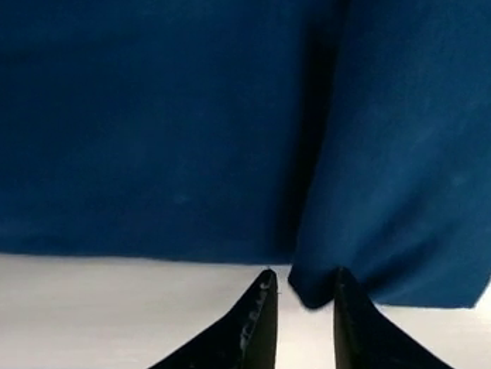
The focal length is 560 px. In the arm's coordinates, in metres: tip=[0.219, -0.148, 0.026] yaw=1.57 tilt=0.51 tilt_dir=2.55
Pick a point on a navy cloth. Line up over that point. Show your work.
Navy cloth: at (306, 68)
Going straight down, the gripper lands at: (300, 280)
Offset right in the picture ~ 0.006 m
Offset up in the picture ~ 0.054 m
Picture right, in the arm's axes = (cos(yaw), sin(yaw)) = (cos(1.57), sin(1.57)) = (0.001, 1.000)
Picture up, in the arm's axes = (-sin(yaw), cos(yaw)) = (-1.000, 0.001)
Move = offset right * picture right + offset up * picture up = 0.006 * (0.001, 1.000) + 0.054 * (-1.000, 0.001) = (-0.054, 0.006) m
Goal = tip + move = (0.219, -0.148) + (-0.054, 0.006) = (0.165, -0.142) m
Length of the move = sqrt((-0.054)**2 + 0.006**2) = 0.054 m
Lined up before moving (within 0.02 m)? 0.054 >= 0.02, so no
